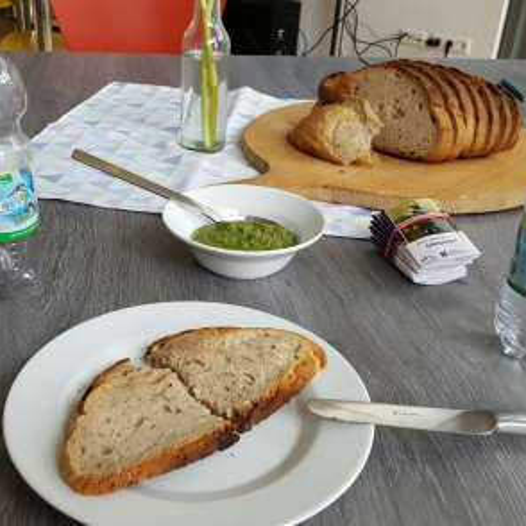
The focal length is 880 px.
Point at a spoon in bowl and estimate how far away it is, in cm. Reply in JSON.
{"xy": [165, 190], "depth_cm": 69.8}
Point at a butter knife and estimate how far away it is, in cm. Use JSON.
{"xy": [487, 421], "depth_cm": 47.1}
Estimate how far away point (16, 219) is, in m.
0.533
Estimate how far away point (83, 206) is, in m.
0.701
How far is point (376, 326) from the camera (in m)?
0.568
